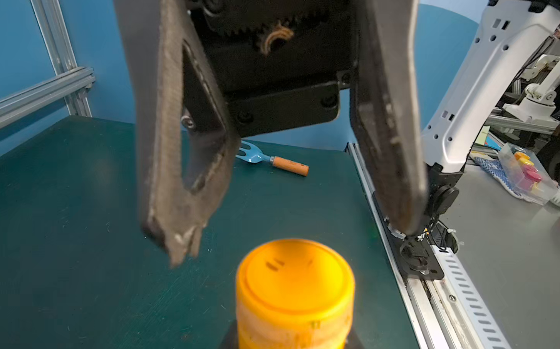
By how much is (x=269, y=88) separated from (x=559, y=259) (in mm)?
684

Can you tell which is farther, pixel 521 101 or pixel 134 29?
pixel 521 101

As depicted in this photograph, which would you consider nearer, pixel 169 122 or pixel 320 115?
pixel 169 122

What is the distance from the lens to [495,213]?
56.7cm

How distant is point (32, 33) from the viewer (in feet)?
1.706

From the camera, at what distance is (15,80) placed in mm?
503

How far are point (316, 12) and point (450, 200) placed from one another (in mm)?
402

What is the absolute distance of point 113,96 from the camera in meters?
0.651

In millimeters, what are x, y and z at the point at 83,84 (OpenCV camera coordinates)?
(-440, -190, 593)

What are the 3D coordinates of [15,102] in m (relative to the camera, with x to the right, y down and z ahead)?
(-0.473, -0.122, 0.477)

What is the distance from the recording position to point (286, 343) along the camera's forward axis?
0.061 metres

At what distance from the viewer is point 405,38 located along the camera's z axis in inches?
2.52

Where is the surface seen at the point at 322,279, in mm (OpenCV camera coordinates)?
(11, 26, 69)

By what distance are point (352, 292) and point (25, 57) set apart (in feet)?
2.363

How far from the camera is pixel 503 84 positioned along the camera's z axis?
12.52 inches

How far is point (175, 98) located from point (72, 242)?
0.403 metres

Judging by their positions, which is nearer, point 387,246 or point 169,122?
point 169,122

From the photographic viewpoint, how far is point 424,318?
35.0 centimetres

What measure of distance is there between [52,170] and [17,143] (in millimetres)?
116

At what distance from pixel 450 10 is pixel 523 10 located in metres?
0.299

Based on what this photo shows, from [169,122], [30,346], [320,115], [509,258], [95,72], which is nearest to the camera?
[169,122]

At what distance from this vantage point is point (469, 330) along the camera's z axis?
1.130 feet

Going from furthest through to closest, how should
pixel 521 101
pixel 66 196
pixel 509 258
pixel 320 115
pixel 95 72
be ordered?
pixel 521 101, pixel 95 72, pixel 509 258, pixel 66 196, pixel 320 115
